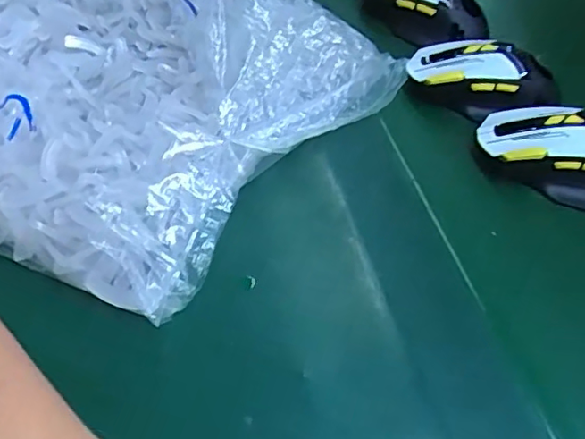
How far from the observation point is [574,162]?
381 mm

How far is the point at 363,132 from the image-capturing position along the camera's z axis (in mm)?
410

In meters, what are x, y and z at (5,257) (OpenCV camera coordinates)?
(-0.164, 0.022, 0.335)

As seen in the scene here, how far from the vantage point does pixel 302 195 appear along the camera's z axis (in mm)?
375

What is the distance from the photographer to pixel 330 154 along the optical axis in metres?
0.394

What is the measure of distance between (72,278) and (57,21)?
9.16 inches

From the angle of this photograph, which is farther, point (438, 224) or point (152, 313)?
point (438, 224)

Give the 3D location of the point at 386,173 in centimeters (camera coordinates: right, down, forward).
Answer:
(6.4, -3.1, 39.9)

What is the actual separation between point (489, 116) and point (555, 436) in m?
0.228

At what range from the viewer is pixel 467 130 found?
0.425m

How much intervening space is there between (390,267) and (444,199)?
3.07 inches

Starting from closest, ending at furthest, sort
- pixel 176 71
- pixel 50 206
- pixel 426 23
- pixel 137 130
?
pixel 50 206 → pixel 137 130 → pixel 176 71 → pixel 426 23

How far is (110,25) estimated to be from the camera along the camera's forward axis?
0.474 m

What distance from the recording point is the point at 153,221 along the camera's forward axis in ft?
1.088

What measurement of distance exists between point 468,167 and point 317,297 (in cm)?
15.2

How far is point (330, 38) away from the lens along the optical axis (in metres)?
0.434

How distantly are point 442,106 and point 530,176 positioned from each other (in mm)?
92

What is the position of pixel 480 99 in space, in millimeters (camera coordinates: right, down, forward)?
(140, -89, 435)

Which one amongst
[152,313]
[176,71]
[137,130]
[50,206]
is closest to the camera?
[152,313]

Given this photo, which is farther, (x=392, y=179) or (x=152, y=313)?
(x=392, y=179)

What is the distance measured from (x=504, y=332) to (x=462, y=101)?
0.191 meters

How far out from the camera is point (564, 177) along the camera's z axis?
0.385 metres

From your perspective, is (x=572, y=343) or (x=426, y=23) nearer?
(x=572, y=343)
